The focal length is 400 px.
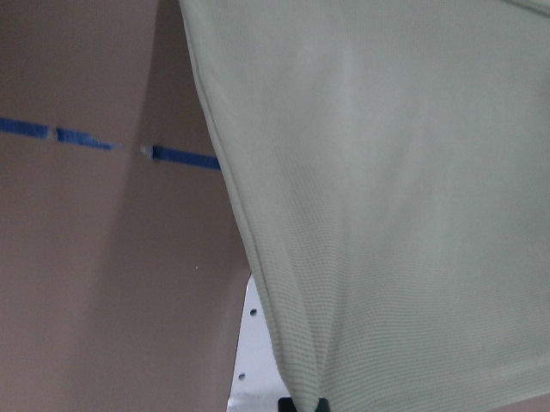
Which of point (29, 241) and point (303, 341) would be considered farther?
point (29, 241)

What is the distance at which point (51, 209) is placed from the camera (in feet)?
1.018

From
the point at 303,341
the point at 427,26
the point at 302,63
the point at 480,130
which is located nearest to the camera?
the point at 303,341

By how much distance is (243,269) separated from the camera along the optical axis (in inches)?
14.02

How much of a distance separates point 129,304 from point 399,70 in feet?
1.017

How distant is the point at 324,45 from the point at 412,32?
0.285 feet

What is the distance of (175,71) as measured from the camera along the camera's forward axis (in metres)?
0.318

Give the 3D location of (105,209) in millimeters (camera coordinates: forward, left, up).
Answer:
(320, 136, -1)

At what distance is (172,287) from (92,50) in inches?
7.82

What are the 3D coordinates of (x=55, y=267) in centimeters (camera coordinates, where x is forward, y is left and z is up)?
(31.8, 17.5, -4.7)

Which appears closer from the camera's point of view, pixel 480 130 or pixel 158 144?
pixel 158 144

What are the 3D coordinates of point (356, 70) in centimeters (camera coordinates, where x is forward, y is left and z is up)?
(34.3, -6.9, 11.8)

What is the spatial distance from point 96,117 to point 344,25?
215mm

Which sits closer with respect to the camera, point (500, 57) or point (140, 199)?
point (140, 199)

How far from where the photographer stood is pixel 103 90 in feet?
1.010

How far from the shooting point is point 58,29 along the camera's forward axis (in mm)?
295

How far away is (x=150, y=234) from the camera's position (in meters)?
0.332

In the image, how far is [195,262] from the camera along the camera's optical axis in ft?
1.132

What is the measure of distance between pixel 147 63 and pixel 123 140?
63 millimetres

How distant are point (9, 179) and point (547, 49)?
50.1 cm

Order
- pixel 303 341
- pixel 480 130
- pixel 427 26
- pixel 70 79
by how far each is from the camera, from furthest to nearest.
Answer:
1. pixel 480 130
2. pixel 427 26
3. pixel 70 79
4. pixel 303 341

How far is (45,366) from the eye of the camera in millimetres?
327

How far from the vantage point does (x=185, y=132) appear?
0.327 meters
